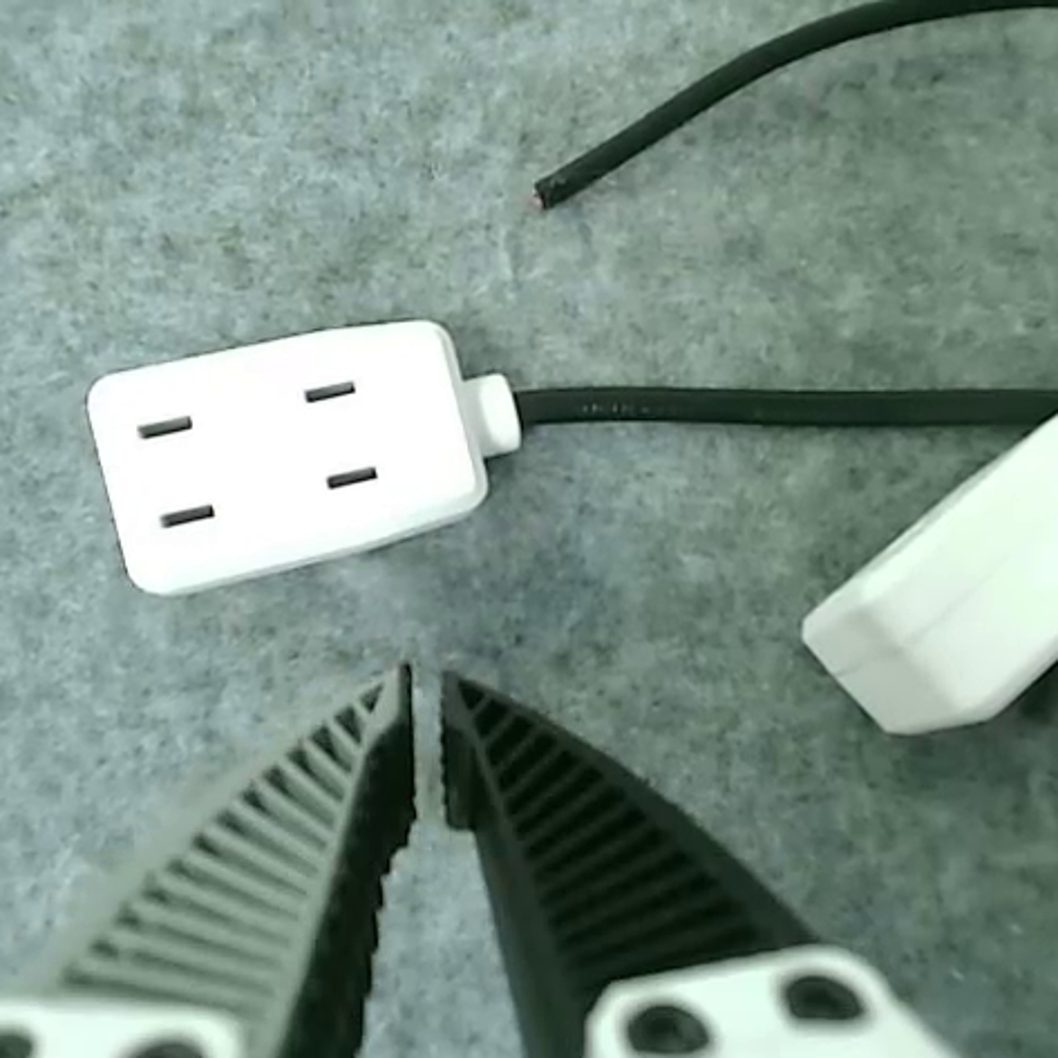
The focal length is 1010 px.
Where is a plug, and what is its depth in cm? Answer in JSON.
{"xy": [303, 448], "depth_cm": 13.5}
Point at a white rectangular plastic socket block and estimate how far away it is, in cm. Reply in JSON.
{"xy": [980, 598], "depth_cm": 12.0}
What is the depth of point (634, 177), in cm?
15.8
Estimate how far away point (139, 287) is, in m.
0.160
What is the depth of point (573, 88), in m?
0.160
